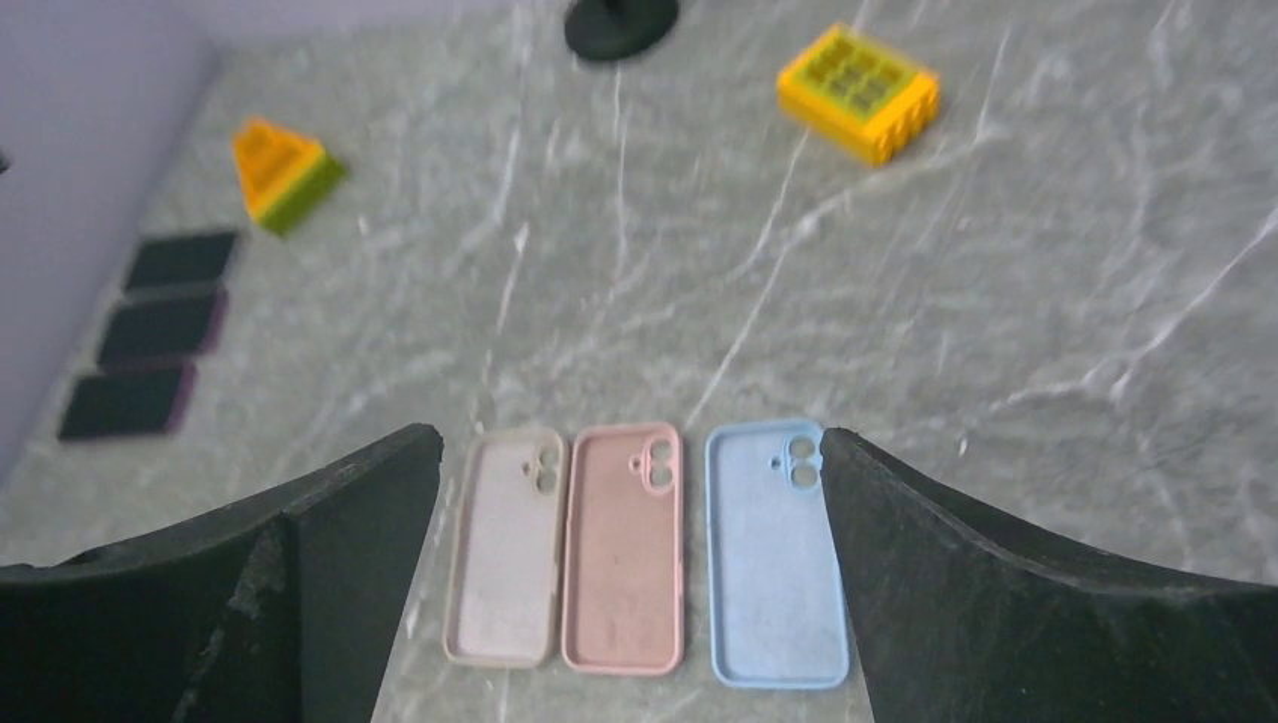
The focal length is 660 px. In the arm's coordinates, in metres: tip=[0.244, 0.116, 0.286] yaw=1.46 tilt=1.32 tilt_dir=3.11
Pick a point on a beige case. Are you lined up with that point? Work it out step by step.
Beige case: at (505, 550)
Spot straight below the gripper: (790, 577)
Offset right in the picture ≈ -0.187 m
Offset up in the picture ≈ 0.023 m
Picture right, in the arm's axes = (cos(yaw), sin(yaw)) = (cos(1.46), sin(1.46)) = (0.111, 0.994)
Picture up, in the arm's axes = (-sin(yaw), cos(yaw)) = (-0.994, 0.111)
Move = offset right × picture right + offset up × picture up = -0.187 × (0.111, 0.994) + 0.023 × (-0.994, 0.111) = (-0.044, -0.183) m
Goal = tip + move = (0.244, 0.116) + (-0.044, -0.183) = (0.200, -0.067) m
Length of the move = √((-0.044)² + (-0.183)²) = 0.188 m
Lined up (within 0.02 m)? 0.188 ≥ 0.02, so no
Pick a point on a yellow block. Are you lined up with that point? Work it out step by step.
Yellow block: at (856, 91)
Spot straight below the gripper: (790, 577)
Offset right in the picture ≈ 0.082 m
Offset up in the picture ≈ 0.322 m
Picture right, in the arm's axes = (cos(yaw), sin(yaw)) = (cos(1.46), sin(1.46)) = (0.111, 0.994)
Picture up, in the arm's axes = (-sin(yaw), cos(yaw)) = (-0.994, 0.111)
Move = offset right × picture right + offset up × picture up = 0.082 × (0.111, 0.994) + 0.322 × (-0.994, 0.111) = (-0.311, 0.117) m
Goal = tip + move = (0.244, 0.116) + (-0.311, 0.117) = (-0.067, 0.233) m
Length of the move = √((-0.311)² + 0.117²) = 0.332 m
Lined up (within 0.02 m)? 0.332 ≥ 0.02, so no
